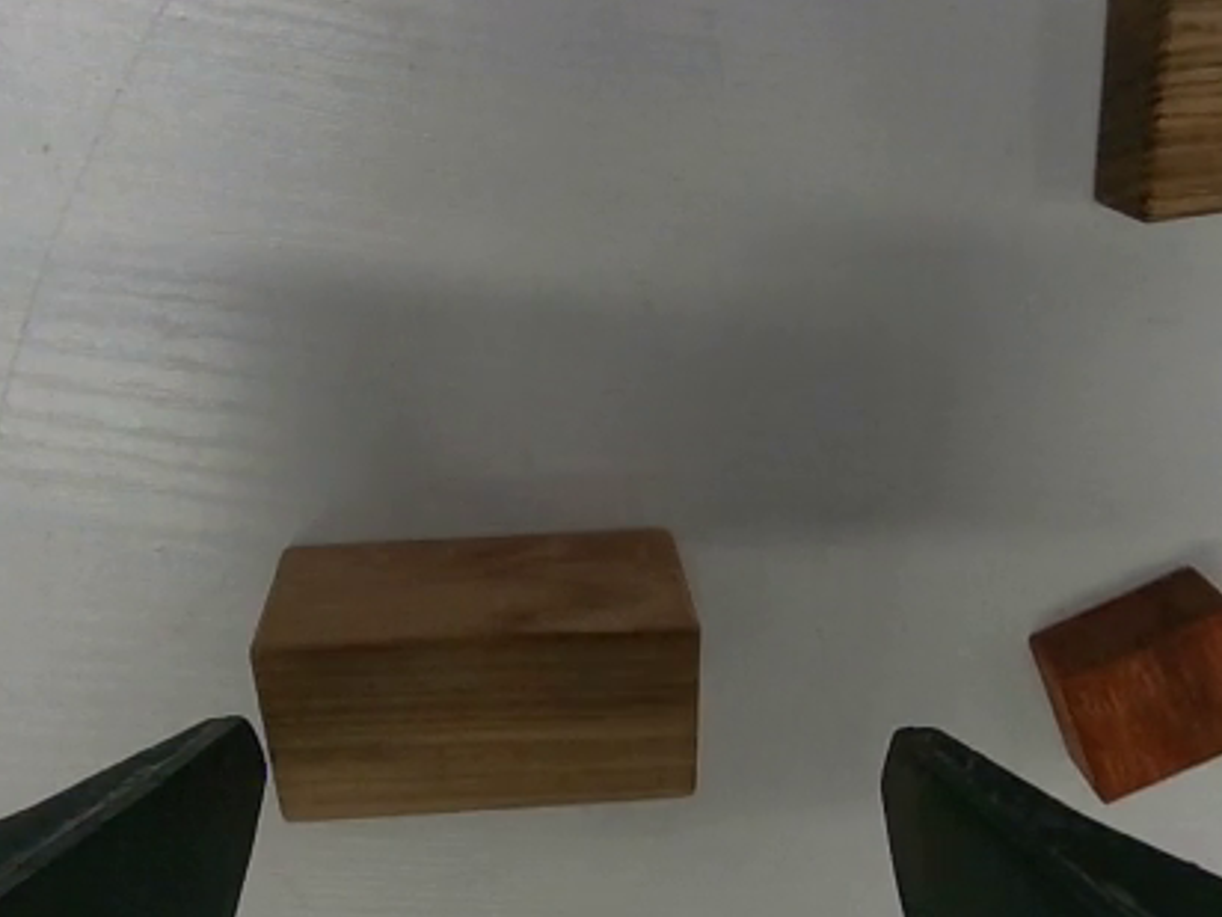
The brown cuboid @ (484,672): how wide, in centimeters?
~4 centimeters
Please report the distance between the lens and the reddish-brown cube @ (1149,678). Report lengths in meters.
~0.18 meters
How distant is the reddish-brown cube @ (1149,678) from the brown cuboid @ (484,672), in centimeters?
~11 centimeters
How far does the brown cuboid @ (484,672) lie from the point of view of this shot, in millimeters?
~154 millimeters
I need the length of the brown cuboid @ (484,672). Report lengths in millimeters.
~58 millimeters
